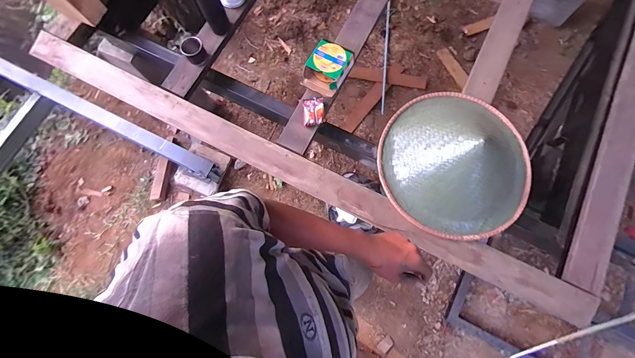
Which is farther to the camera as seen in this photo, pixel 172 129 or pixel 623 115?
pixel 172 129

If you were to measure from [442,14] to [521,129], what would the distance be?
90.8 centimetres

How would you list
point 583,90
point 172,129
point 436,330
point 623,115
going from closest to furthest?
point 623,115
point 583,90
point 436,330
point 172,129

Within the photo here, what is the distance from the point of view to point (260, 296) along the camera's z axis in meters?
0.216

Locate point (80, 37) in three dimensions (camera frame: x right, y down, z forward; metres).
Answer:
(-0.806, -0.479, 0.939)

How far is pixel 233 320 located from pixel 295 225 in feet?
1.030

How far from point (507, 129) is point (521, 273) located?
40.1 cm

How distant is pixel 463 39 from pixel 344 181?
1.570 metres

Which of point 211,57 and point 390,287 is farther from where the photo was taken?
point 390,287

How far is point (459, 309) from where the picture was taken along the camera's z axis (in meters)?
1.329

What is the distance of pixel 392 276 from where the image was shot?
48.9 cm

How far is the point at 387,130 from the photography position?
817 mm

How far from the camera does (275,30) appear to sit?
181.9 centimetres

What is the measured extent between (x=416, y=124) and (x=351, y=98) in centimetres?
93.3

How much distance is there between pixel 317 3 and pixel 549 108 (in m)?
1.477

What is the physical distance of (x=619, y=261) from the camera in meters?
1.379

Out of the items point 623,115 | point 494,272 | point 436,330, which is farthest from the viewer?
point 436,330

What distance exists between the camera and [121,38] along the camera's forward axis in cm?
106.8

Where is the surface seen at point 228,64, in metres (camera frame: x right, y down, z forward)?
(-0.586, -0.753, 1.826)

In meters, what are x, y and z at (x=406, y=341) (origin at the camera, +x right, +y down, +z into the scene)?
(0.427, 0.779, 1.331)

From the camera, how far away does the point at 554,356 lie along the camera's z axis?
1332 mm

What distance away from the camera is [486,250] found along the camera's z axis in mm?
745

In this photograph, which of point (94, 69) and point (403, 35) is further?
point (403, 35)
